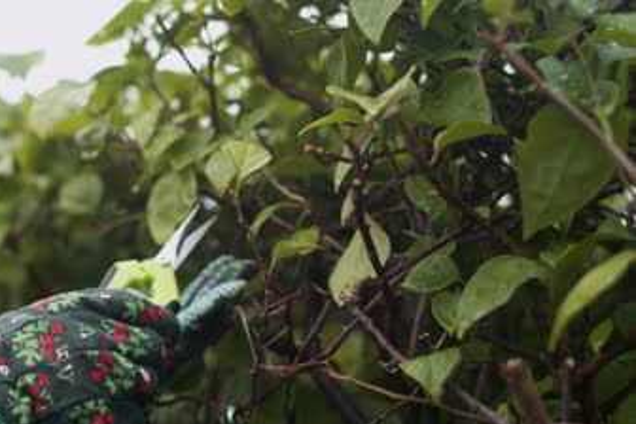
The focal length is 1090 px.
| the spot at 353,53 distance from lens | 26.5 in. |
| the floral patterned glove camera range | 27.4 in. |
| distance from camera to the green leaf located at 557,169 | 22.2 in. |
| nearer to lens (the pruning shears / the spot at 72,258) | The pruning shears. |
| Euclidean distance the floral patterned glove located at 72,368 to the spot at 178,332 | 3.4 in. |
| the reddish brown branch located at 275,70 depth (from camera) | 32.2 in. |
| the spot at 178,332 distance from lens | 29.3 in. |
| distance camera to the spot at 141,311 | 28.9 in. |
